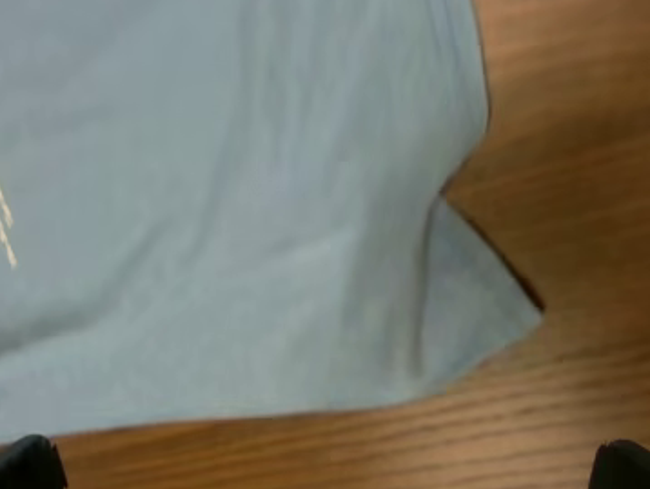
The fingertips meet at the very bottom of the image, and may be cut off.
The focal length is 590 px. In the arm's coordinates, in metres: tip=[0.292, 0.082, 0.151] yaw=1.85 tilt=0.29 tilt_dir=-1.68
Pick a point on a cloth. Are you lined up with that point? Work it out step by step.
Cloth: pixel (115, 135)
Where the gripper would land: (431, 220)
Error right in the image ≈ -0.147 m
Error up in the image ≈ 0.029 m
Image right, in the arm's axes = (cos(yaw), sin(yaw)) = (cos(1.85), sin(1.85)) = (-0.276, 0.961)
Image up, in the arm's axes = (-sin(yaw), cos(yaw)) = (-0.961, -0.276)
Move = error right × image right + error up × image up = -0.147 × (-0.276, 0.961) + 0.029 × (-0.961, -0.276) = (0.013, -0.149) m
Goal = tip + move = (0.292, 0.082) + (0.013, -0.149) = (0.305, -0.067) m
Distance to move = √(0.013² + (-0.149)²) = 0.150 m
Lined up (within 0.02 m)? 0.150 ≥ 0.02, so no
